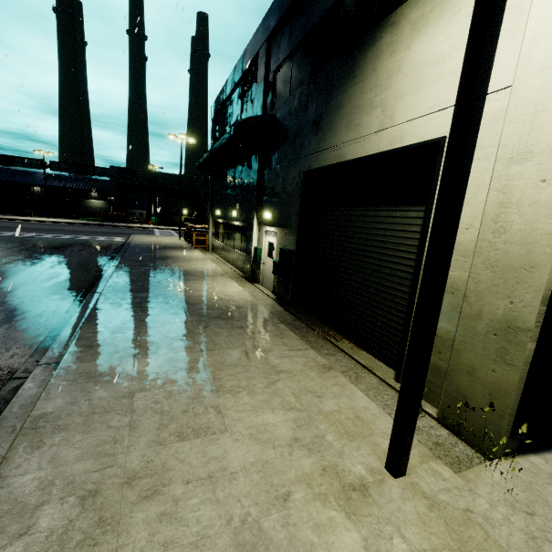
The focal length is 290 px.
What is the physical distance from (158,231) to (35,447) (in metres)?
43.3

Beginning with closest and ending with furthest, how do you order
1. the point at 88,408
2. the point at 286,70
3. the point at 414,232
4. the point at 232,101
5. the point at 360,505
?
1. the point at 360,505
2. the point at 88,408
3. the point at 414,232
4. the point at 286,70
5. the point at 232,101

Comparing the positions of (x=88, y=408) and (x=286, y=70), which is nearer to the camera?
(x=88, y=408)

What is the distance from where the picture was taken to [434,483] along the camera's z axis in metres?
3.43

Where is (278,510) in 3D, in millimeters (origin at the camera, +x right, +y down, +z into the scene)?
(27, 2387, 2922)

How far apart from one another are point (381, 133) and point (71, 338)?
7.97 meters

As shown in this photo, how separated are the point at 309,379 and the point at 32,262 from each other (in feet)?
53.0

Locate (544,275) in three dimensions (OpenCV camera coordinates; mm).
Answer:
(3205, -8, 3528)

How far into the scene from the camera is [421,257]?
531cm

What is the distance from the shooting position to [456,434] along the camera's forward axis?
4.48 meters

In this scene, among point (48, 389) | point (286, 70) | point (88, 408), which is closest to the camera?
point (88, 408)

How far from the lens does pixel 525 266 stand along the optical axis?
3.70 metres

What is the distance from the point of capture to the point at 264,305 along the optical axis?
1045cm

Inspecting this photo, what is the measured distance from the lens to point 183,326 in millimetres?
7491

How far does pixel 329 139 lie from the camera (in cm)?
812

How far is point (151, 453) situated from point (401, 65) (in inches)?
307

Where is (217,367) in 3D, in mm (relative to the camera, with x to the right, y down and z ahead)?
(-1134, 1771, 5608)

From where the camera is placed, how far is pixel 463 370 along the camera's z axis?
4406 millimetres

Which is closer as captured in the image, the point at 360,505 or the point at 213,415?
the point at 360,505

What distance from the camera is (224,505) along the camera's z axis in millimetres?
2926

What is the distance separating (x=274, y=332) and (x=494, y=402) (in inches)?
186

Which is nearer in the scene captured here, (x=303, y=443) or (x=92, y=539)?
(x=92, y=539)

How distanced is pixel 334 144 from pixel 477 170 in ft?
13.8
